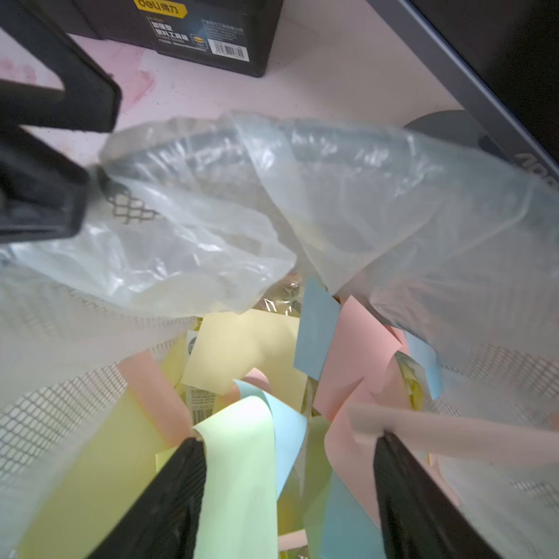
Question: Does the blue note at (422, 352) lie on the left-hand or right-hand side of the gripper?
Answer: right

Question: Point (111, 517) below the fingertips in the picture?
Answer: yes

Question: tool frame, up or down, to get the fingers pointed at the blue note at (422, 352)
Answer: down

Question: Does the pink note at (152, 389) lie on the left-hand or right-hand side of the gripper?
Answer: left

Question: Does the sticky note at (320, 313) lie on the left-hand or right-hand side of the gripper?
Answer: right

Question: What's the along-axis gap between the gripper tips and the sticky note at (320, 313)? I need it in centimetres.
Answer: 9.6

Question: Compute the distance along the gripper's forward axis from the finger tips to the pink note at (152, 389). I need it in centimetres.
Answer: 6.6

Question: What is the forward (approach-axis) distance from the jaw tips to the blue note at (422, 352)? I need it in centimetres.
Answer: 8.8

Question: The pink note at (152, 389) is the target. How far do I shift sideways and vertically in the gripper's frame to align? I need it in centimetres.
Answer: 7.6 left, 4.4 down

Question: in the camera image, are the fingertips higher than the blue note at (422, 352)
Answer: no

